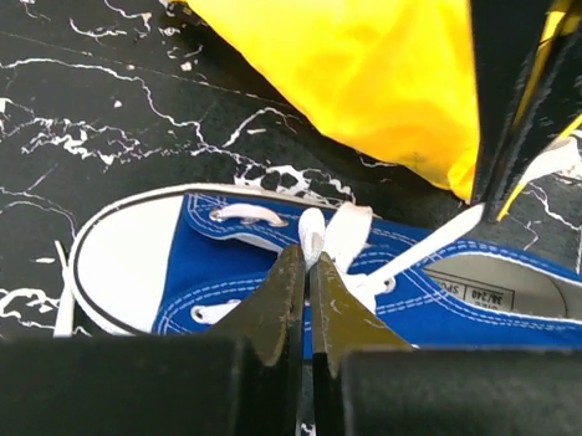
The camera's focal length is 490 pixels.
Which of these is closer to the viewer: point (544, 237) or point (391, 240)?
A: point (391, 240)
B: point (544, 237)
A: point (391, 240)
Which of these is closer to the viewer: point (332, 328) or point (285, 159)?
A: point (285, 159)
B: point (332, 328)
B: point (332, 328)
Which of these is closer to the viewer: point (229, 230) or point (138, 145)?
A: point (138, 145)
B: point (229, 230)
B: point (229, 230)
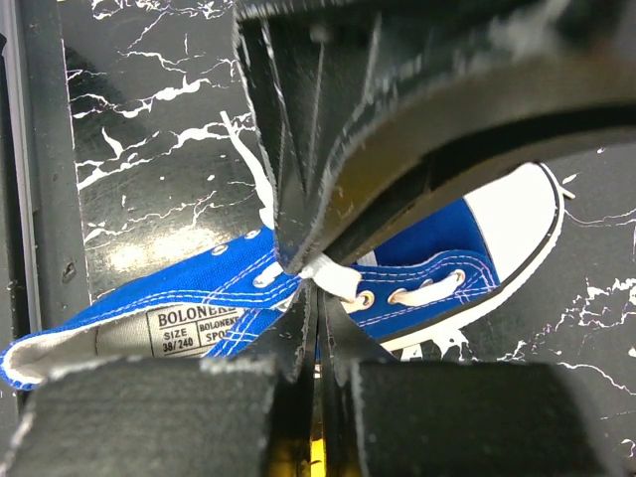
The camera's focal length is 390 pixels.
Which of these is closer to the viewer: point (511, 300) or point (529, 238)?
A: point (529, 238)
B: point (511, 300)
A: point (529, 238)
